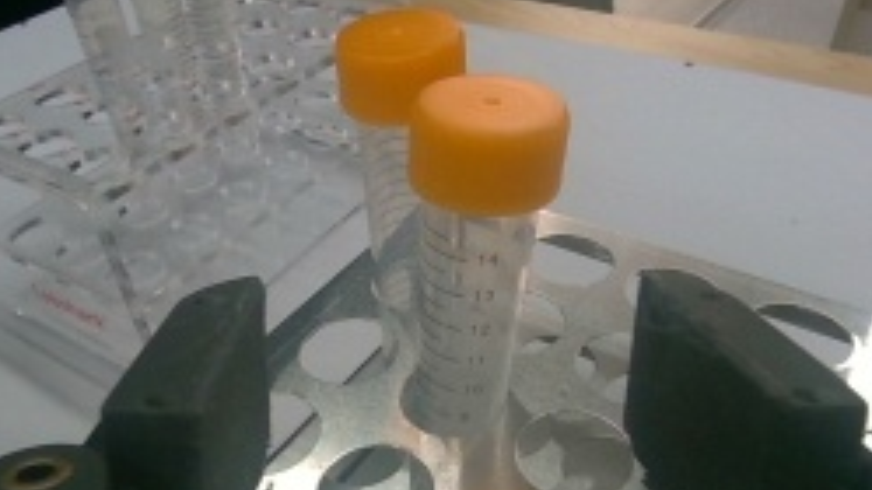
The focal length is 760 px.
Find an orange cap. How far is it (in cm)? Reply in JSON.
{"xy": [397, 50], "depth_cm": 11.5}
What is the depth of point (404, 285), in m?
0.148
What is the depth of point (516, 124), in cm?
9.5
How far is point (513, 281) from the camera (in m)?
0.111
